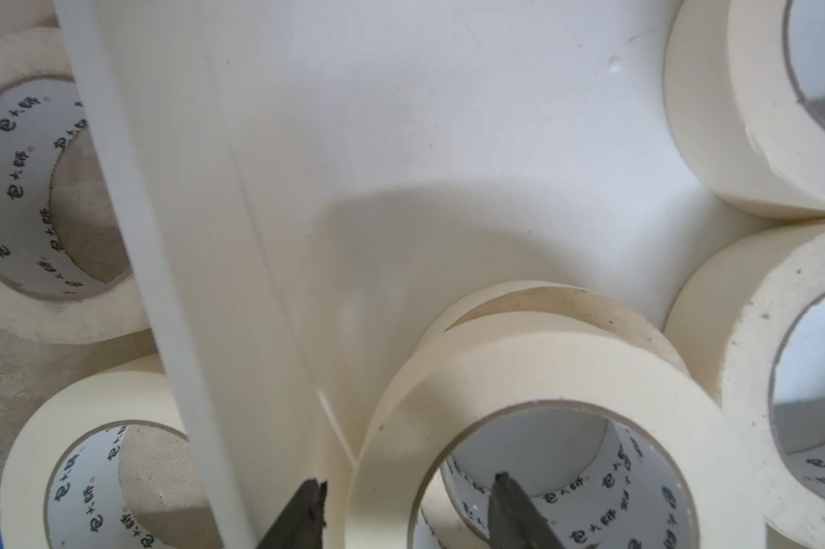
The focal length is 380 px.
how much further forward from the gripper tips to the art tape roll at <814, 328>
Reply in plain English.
8.2 centimeters along the approach axis.
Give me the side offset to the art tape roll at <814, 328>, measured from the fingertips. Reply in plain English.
Just about 17.9 centimeters right.
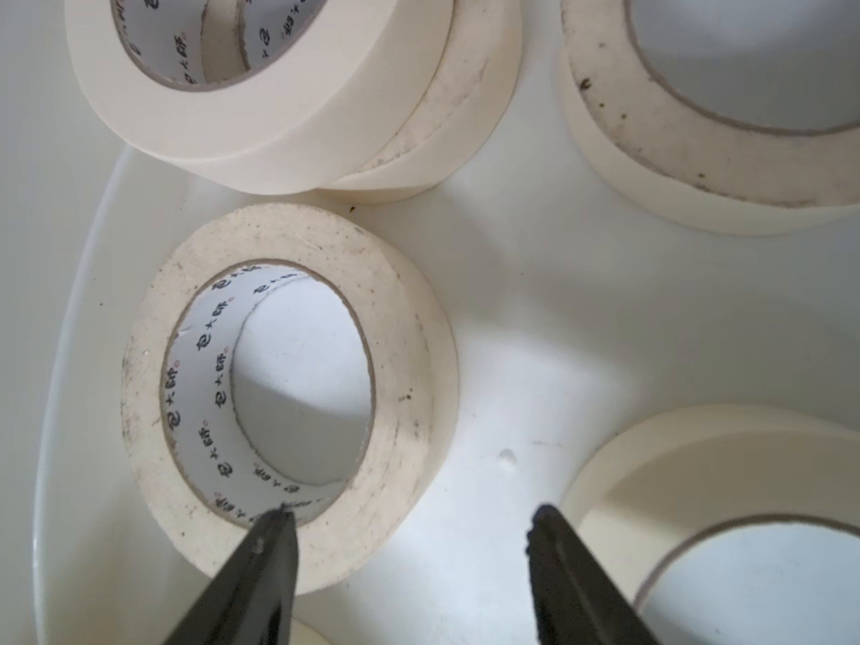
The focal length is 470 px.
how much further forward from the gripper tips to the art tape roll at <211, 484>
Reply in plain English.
5.1 centimeters along the approach axis.
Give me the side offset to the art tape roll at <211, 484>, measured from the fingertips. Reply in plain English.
Just about 6.8 centimeters left.
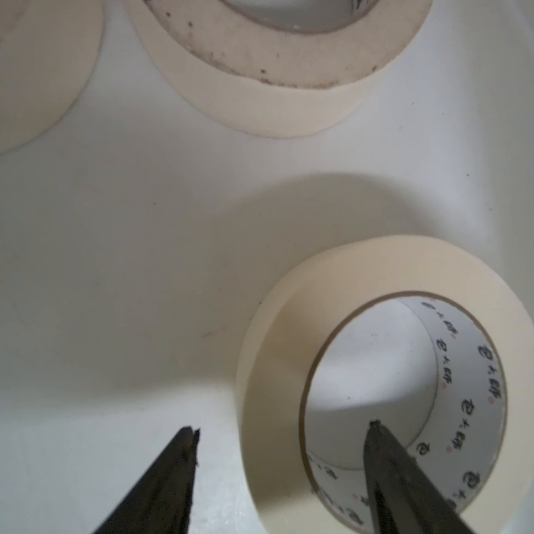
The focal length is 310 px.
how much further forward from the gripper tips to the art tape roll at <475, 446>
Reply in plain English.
1.7 centimeters along the approach axis.
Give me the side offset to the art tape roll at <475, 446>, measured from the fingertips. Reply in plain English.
Just about 7.5 centimeters right.
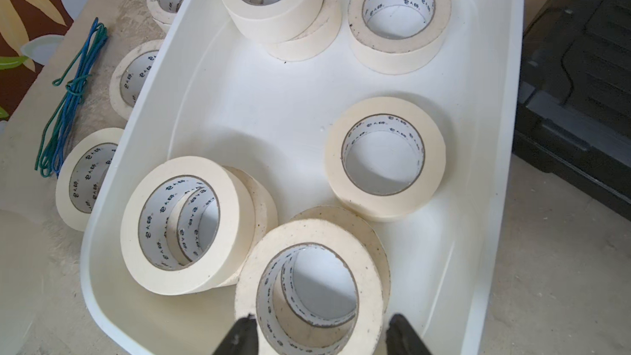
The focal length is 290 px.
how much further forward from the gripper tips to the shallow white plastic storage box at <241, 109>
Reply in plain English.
29.7 centimeters along the approach axis.
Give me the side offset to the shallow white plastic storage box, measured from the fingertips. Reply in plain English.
Just about 10.0 centimeters left.
